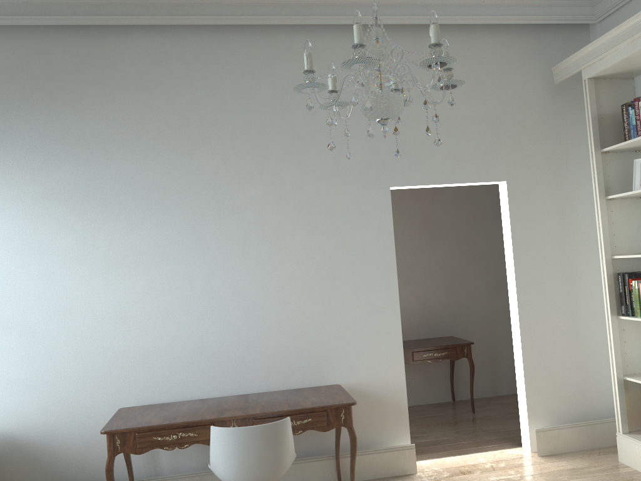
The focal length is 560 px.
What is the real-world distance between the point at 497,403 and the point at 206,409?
3277mm

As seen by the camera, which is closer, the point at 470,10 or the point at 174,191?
the point at 174,191

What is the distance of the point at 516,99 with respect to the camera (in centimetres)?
421

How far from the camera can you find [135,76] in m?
3.78

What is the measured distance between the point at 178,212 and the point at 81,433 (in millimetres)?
1559

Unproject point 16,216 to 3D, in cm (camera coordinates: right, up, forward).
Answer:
(-197, 16, 360)

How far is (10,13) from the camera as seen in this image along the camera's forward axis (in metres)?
3.56

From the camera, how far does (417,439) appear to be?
14.9ft

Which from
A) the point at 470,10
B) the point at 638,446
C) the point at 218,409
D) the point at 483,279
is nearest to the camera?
the point at 218,409

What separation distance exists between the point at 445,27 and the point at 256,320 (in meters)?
2.57

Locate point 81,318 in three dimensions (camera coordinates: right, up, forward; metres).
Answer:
(-1.56, -0.51, 3.63)

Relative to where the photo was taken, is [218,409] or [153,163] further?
[153,163]

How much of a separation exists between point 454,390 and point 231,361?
9.31ft

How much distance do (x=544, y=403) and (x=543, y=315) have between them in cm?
64

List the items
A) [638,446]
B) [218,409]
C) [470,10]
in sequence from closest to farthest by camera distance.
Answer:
[218,409]
[638,446]
[470,10]

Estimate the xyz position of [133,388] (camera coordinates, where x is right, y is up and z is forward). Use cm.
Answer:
(-123, -97, 365)

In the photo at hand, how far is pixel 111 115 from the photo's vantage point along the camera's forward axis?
3.73 meters

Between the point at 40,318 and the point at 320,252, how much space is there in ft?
6.19

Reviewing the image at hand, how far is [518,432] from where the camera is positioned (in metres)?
4.53

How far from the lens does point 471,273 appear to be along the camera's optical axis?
228 inches

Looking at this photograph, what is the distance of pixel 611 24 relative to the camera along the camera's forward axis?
13.5 feet

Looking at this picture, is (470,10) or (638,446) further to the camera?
(470,10)

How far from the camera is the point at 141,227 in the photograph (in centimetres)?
372
